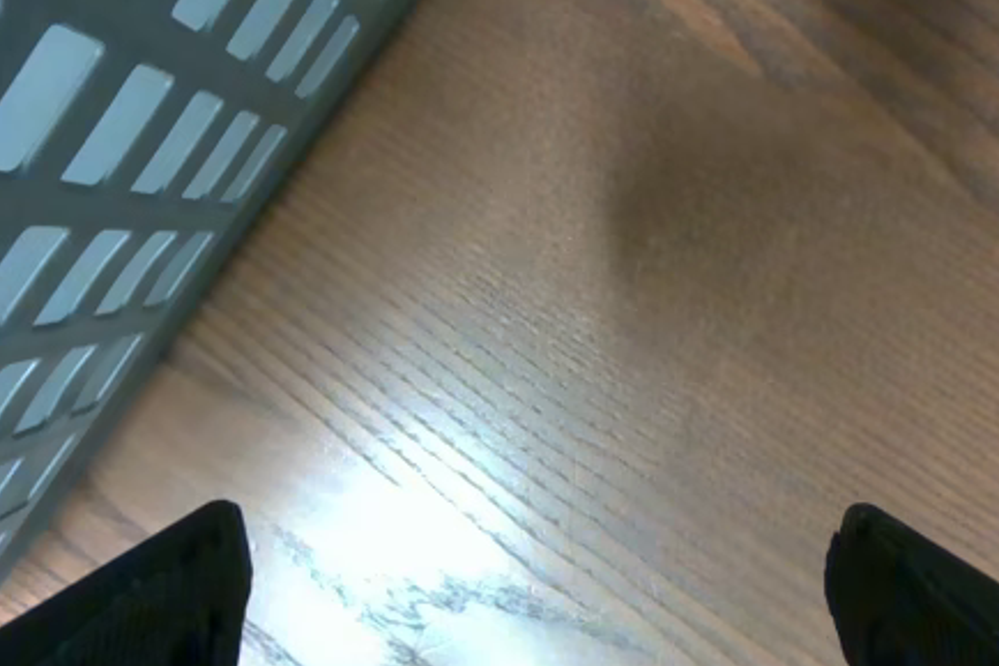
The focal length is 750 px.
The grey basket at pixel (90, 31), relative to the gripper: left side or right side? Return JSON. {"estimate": "left"}
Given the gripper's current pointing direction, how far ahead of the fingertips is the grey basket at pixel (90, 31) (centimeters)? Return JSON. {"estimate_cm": 5.4}
